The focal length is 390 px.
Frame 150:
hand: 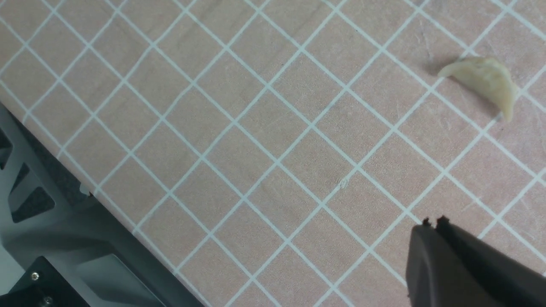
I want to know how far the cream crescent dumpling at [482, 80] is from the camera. 0.27 m
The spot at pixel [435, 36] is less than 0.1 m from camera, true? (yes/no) no
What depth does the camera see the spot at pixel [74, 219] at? 0.56 m
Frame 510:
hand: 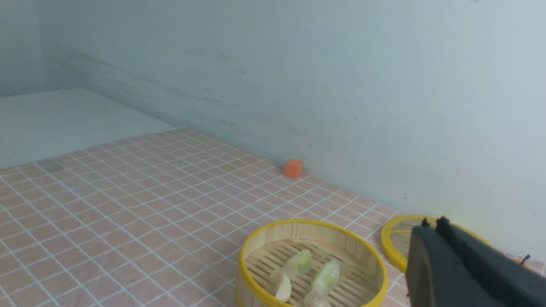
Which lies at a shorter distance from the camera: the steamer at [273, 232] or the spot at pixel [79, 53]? the steamer at [273, 232]
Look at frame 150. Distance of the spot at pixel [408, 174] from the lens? 0.29 m
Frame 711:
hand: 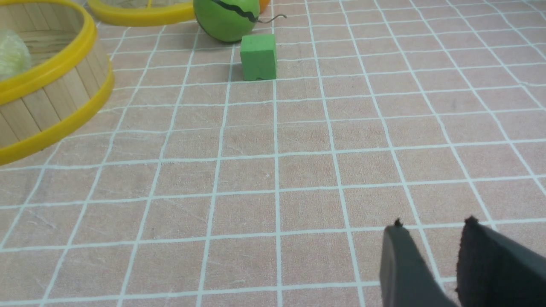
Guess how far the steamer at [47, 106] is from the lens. 0.33 m
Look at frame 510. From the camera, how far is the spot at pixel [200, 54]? 1.02 m
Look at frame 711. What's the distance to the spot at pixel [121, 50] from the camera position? 0.47 m
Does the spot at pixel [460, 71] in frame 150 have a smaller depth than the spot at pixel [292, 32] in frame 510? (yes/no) yes
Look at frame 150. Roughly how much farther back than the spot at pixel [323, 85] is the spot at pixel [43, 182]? 0.20 m
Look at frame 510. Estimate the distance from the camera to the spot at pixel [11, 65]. 1.33 m
